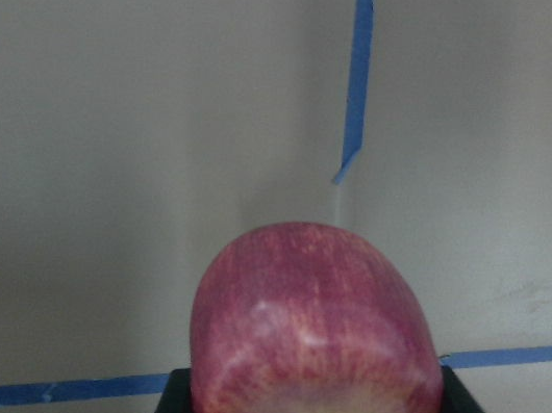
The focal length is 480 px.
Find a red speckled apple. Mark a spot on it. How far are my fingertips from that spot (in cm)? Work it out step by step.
Where the fingertips would meet: at (309, 387), depth: about 16.0 cm
Red speckled apple: at (316, 367), depth: about 12.3 cm
Forward = object depth - fingertip depth = 12.3 - 16.0 = -3.7 cm
Right of the fingertips: about -0.1 cm
Down from the fingertips: about -1.8 cm
Straight-line distance = sqrt(forward^2 + right^2 + down^2) = sqrt((-3.7)^2 + (-0.1)^2 + (-1.8)^2) = 4.1 cm
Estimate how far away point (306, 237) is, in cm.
15.4
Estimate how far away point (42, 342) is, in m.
0.220
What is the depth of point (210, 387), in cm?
12.7
